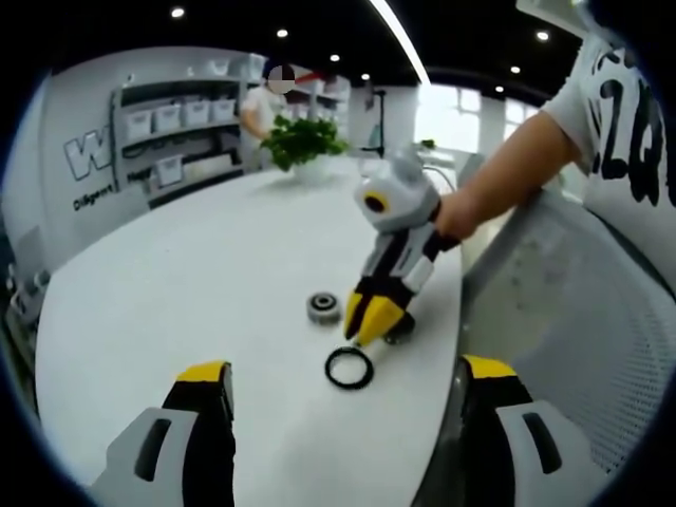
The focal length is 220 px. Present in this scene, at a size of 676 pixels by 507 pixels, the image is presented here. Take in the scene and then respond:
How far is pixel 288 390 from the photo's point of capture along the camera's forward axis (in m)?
0.18

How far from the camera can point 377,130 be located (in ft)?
6.44

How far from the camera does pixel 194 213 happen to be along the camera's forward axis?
0.64m

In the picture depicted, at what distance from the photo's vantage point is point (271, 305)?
0.923 ft

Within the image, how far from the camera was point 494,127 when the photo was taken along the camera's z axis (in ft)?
10.57

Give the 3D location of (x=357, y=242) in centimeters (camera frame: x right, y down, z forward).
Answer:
(2.7, -3.4, 43.9)

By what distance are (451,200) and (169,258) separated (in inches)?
20.97

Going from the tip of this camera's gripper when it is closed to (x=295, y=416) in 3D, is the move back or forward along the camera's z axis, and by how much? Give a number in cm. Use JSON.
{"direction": "forward", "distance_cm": 4.2}

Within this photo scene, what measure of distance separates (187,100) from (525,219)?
10.000 feet

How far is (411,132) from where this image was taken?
3965 millimetres

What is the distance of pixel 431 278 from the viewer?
0.34m

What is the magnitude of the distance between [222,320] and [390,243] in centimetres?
22.9

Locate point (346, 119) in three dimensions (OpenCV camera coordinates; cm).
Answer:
(6.0, -281.0, 388.7)

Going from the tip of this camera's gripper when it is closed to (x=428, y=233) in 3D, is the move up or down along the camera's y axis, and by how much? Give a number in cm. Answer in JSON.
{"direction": "up", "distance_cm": 8.3}

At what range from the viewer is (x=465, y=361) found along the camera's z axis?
97 mm

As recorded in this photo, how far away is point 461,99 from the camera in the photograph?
329.9 cm

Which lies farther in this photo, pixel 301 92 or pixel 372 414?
pixel 301 92

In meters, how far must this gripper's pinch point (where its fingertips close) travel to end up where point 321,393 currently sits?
0.09

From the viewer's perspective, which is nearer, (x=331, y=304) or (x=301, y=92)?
(x=331, y=304)

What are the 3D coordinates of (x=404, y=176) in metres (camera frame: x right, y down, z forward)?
(0.059, -0.081, 0.205)

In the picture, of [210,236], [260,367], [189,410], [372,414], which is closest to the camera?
[189,410]

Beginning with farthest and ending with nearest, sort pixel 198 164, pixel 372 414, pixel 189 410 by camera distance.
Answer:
1. pixel 198 164
2. pixel 372 414
3. pixel 189 410

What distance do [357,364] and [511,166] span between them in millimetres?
297

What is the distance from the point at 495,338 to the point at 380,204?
0.22 metres

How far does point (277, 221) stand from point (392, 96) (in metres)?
4.82

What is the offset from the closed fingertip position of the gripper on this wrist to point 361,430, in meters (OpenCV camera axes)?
(0.011, 0.084, 0.033)

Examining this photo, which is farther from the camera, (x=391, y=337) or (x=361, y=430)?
(x=391, y=337)
